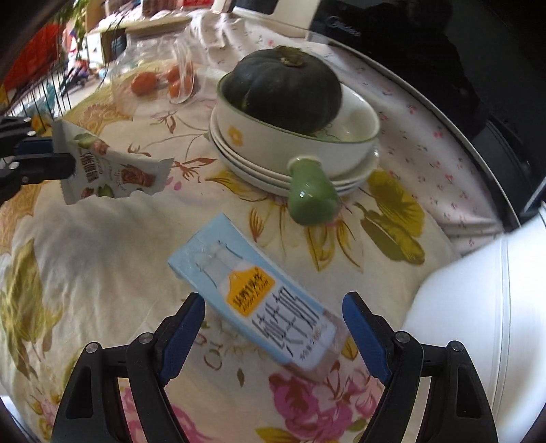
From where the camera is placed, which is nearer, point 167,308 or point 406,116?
point 167,308

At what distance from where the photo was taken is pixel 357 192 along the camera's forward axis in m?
0.218

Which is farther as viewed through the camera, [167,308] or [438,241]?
[438,241]

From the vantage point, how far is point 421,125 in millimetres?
177

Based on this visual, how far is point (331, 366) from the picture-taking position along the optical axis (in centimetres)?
14.2

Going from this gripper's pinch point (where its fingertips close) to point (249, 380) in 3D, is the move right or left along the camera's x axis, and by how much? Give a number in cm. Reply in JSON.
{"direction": "left", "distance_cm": 1.9}

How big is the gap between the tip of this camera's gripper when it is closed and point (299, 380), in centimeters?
7.2

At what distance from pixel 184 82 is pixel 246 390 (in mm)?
327

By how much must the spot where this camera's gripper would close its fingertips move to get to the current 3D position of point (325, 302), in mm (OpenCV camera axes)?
(40, 14, 32)

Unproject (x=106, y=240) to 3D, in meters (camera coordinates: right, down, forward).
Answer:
(-0.141, 0.001, 0.136)

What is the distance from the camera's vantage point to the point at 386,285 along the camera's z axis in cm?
18.3

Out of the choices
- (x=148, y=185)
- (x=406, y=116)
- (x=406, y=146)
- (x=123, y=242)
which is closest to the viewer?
(x=148, y=185)

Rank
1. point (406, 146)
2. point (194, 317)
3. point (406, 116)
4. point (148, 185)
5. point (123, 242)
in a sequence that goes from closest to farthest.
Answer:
point (194, 317) < point (148, 185) < point (123, 242) < point (406, 116) < point (406, 146)

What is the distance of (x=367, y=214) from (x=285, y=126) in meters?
0.127

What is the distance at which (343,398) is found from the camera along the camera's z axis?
0.132m

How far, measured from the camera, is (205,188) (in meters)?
0.177

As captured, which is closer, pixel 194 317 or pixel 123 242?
pixel 194 317

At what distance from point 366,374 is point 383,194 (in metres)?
0.201

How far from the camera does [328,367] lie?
0.141 m

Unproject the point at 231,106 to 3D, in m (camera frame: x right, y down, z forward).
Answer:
(-0.030, -0.094, 0.124)

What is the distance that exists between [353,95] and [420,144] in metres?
0.108

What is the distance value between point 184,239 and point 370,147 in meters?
0.167

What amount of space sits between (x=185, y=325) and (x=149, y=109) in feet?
0.888

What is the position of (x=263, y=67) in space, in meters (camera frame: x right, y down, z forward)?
(-0.009, -0.132, 0.121)

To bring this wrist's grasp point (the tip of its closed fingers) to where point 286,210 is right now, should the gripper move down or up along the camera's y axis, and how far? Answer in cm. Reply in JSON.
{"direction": "up", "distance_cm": 6.2}

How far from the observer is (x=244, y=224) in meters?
0.172

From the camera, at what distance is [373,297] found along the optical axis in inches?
6.85
